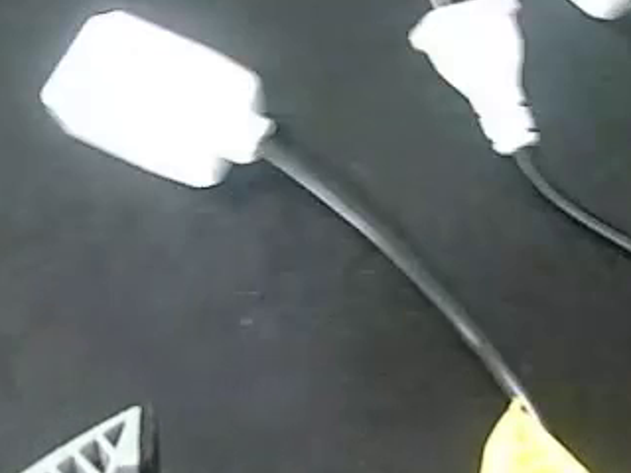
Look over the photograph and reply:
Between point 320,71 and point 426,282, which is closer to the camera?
point 426,282

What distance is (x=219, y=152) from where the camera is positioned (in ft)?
0.725

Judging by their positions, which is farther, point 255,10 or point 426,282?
point 255,10

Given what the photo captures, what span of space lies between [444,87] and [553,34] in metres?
0.030

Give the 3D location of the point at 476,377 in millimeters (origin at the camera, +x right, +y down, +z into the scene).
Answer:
(37, 33, 214)

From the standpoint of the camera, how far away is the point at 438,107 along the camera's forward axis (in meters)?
0.237

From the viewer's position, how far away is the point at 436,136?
234 mm

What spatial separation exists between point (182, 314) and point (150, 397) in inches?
0.87

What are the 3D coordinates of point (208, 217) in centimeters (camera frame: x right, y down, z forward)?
(-2.8, -0.5, 23.0)

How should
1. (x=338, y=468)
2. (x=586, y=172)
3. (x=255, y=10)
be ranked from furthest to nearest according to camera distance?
(x=255, y=10) → (x=586, y=172) → (x=338, y=468)

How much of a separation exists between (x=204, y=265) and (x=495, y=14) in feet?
0.313

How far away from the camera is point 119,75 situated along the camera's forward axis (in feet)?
0.722

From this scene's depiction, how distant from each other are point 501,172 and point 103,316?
4.14 inches

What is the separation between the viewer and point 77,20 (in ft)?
0.826

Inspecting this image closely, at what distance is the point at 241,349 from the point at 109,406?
36 mm

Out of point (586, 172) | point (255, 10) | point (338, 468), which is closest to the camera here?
point (338, 468)

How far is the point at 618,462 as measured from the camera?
20.7 centimetres

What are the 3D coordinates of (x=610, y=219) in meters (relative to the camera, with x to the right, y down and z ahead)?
(0.069, -0.004, 0.225)

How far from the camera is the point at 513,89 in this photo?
0.234 meters

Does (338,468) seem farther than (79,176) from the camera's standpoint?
No

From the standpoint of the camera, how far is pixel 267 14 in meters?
0.249

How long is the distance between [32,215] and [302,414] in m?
0.089

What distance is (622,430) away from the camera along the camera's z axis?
0.685 ft
